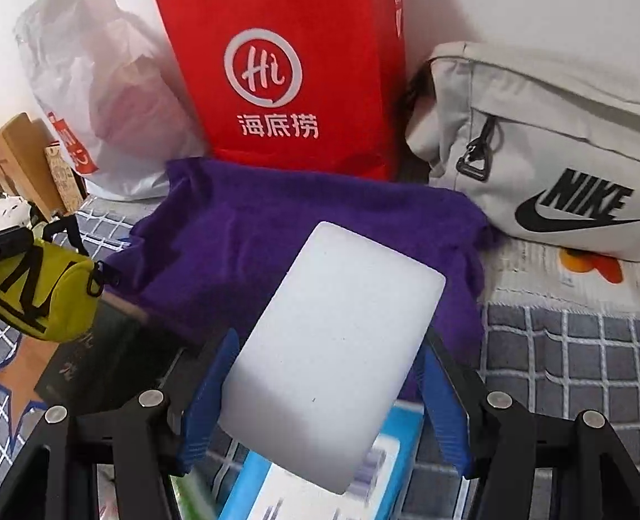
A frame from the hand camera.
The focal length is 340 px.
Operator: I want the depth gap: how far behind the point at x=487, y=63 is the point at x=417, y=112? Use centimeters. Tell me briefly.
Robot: The point at x=417, y=112 is farther by 9.6cm.
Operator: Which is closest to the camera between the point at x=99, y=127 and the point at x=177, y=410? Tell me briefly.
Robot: The point at x=177, y=410.
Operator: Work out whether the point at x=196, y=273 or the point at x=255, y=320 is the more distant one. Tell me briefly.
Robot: That's the point at x=196, y=273.
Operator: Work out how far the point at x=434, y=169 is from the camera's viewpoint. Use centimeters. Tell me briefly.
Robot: The point at x=434, y=169 sits about 34.3cm away.
